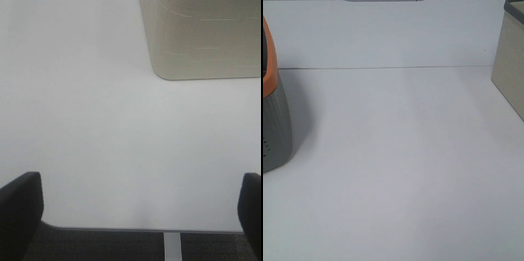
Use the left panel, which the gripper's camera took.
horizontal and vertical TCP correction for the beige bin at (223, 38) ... right by 11.9 cm and up by 4.4 cm
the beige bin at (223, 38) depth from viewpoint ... 37.8 cm
